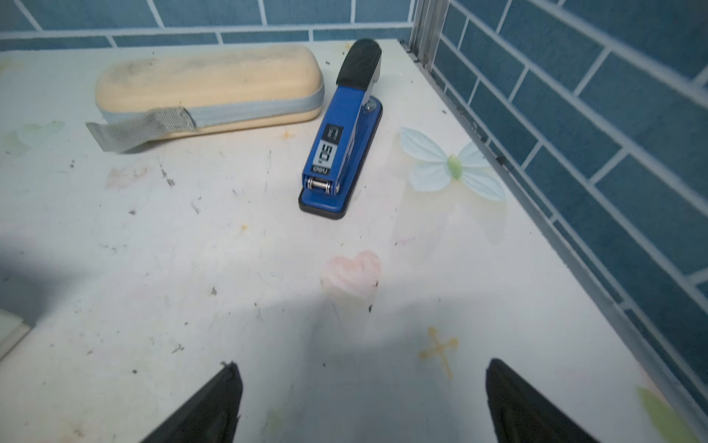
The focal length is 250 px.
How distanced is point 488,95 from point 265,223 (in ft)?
1.08

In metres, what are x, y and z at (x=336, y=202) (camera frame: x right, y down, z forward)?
(-0.016, -0.019, 0.189)

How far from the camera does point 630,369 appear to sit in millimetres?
156

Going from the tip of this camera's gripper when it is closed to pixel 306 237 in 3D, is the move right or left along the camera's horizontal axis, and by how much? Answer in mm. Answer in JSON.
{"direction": "left", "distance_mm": 38}

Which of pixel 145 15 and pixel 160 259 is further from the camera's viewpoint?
pixel 145 15

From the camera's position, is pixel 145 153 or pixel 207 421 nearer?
pixel 207 421

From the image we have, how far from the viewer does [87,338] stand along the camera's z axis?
137mm

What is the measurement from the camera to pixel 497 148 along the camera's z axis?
334 millimetres

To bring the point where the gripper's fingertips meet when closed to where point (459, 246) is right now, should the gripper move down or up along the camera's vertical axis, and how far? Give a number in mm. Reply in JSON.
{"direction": "up", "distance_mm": 38}

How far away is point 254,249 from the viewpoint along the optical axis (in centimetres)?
17.5

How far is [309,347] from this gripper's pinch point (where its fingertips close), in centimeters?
5.9

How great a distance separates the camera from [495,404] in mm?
88

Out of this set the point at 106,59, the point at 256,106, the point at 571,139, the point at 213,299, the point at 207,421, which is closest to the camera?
the point at 207,421

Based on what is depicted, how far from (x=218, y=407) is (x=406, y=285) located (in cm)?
12.2

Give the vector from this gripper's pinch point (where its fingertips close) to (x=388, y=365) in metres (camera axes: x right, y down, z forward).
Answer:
(0.017, 0.022, 0.048)

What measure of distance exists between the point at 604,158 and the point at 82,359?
1.298 feet

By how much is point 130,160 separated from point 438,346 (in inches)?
10.80

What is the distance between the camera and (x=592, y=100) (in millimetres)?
222

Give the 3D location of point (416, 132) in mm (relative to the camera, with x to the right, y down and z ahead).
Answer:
(63, -95, 263)

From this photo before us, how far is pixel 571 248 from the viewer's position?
0.833 feet

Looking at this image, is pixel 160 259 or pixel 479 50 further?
pixel 479 50

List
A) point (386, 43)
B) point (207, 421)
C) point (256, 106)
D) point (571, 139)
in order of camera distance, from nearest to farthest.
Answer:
1. point (207, 421)
2. point (256, 106)
3. point (571, 139)
4. point (386, 43)

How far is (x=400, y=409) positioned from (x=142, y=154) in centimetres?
26.7

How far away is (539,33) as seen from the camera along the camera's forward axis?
0.842ft

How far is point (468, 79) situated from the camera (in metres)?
0.36

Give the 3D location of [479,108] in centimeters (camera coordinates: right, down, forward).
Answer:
(17.3, -15.9, 35.3)
